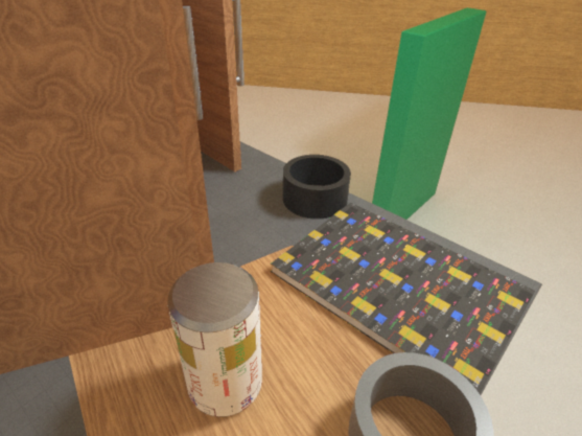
What's the distance to the can at (x=218, y=337) from the camera position in millimeters? Use a full sentence.
Measured from the camera, the can at (x=218, y=337) is 282 millimetres away.

the depth at the point at (x=234, y=276) in millimeters? Use a full sentence.
As far as I can tell, the point at (x=234, y=276) is 312 millimetres from the camera.

Find the distance between the book at (x=406, y=291) and the camera. (Unit: millimeters) Use a full sentence.
The distance from the camera to the book at (x=406, y=291) is 450 millimetres.

Depth-wise, which is further back, the point at (x=367, y=188) or the point at (x=80, y=330)? Use a full sentence.
Looking at the point at (x=367, y=188) and the point at (x=80, y=330), the one further back is the point at (x=367, y=188).

Report the point-to-point distance between the can at (x=218, y=337) and the book at (x=406, y=291). (Unit: millimeters) Use a full sentence.
The actual distance between the can at (x=218, y=337) and the book at (x=406, y=291) is close to 242 millimetres.

